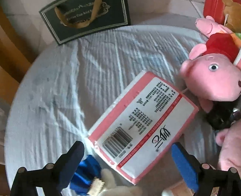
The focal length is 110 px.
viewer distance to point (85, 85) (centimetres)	23
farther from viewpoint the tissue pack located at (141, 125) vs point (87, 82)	point (87, 82)
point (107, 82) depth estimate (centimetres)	23
